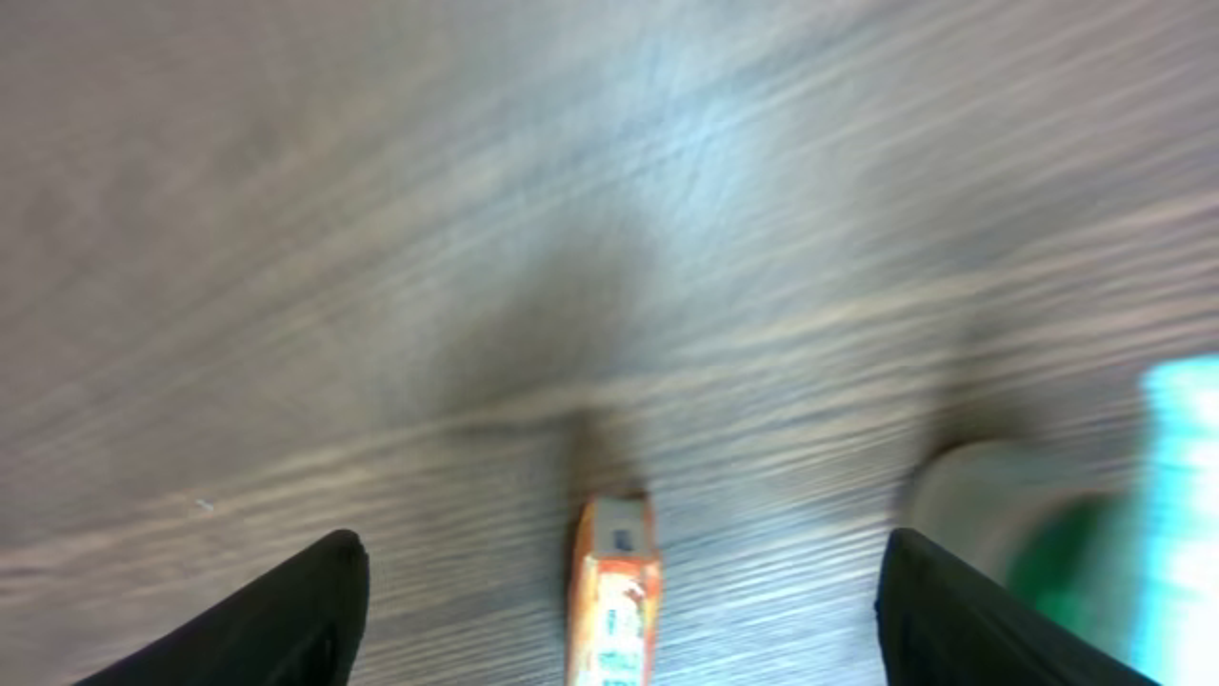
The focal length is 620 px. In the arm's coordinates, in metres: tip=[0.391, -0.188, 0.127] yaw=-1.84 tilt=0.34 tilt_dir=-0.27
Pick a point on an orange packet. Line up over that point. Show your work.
Orange packet: pixel (616, 570)
Spot straight below the gripper: (609, 393)
Error right in the image: about 0.003 m
Error up in the image: about -0.043 m
Image right, in the arm's axes = (cos(yaw), sin(yaw)) = (cos(-1.84), sin(-1.84)) = (-0.266, -0.964)
Image up, in the arm's axes = (-sin(yaw), cos(yaw)) = (0.964, -0.266)
Move = error right * image right + error up * image up = 0.003 * (-0.266, -0.964) + (-0.043) * (0.964, -0.266) = (-0.042, 0.009) m
New position = tip + move = (0.391, -0.188) + (-0.042, 0.009) = (0.349, -0.179) m
Length of the move = sqrt((-0.042)^2 + 0.009^2) = 0.043 m
Already lined up (within 0.02 m)? 0.043 >= 0.02, so no
